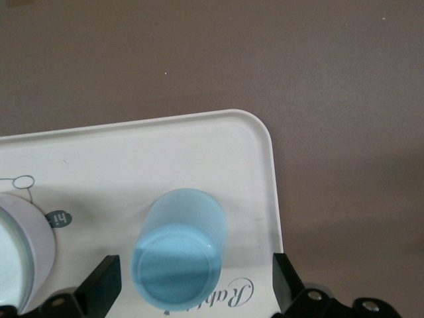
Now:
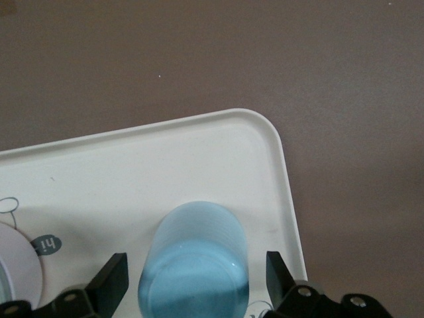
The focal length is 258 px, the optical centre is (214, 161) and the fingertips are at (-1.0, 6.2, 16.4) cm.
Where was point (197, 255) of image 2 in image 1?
[181, 237]
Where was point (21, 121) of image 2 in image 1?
[37, 107]
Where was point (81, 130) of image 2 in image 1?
[92, 119]
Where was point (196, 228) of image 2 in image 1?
[182, 213]
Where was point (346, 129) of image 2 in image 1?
[332, 133]
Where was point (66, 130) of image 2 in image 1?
[78, 118]
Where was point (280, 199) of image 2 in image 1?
[267, 192]
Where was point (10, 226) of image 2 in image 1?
[27, 201]
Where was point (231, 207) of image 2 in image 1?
[219, 196]
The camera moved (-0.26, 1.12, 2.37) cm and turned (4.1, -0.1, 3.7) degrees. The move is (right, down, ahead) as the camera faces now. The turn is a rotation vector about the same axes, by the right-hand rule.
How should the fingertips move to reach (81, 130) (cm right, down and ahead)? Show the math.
Match in image 1: (92, 119)
Lens distortion: small
Corrected for the turn = (92, 119) rotated by (-4.1, 0.1, -3.7) degrees = (92, 146)
Shift in y = 146 - 130 = 16 px
Pixels from centre = 146 - 161 = -15 px
Depth = (focal length * move down - pixels from centre * move ahead) / shift = (258 * 1.12 - (-15) * 2.37) / 16 = (288.96 - (-35.55)) / 16 = 324.51 / 16 = 20.3 cm
Right of the camera = (x - centre x) * depth / focal length = (81 - 214) * 20.3 / 258 = -10.5 cm
Down from the camera = (y - centre y) * depth / focal length = (130 - 161) * 20.3 / 258 = -2.4 cm
Offset = (right, down, depth) - fingertips = (-10.5, -2.4, 20.3) - (-1.0, 6.2, 16.4) = (-9.5, -8.6, 3.9) cm
Is that point where the fingertips would close? no
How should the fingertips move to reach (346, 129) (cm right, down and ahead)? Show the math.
Match in image 1: (332, 133)
Lens distortion: small
Corrected for the turn = (332, 133) rotated by (-4.1, 0.1, -3.7) degrees = (330, 144)
Shift in x = 330 - 346 = -16 px
Pixels from centre = 330 - 214 = 116 px
Depth = (focal length * move right - pixels from centre * move ahead) / shift = (258 * (-0.26) - 116 * 2.37) / (-16) = (-67.08 - 274.92) / (-16) = -342 / (-16) = 21.4 cm
Right of the camera ~ 11.1 cm
Down from the camera ~ -2.7 cm
Offset = (right, down, depth) - fingertips = (11.1, -2.7, 21.4) - (-1.0, 6.2, 16.4) = (12.1, -8.9, 5.0) cm
Is that point where the fingertips would close? no
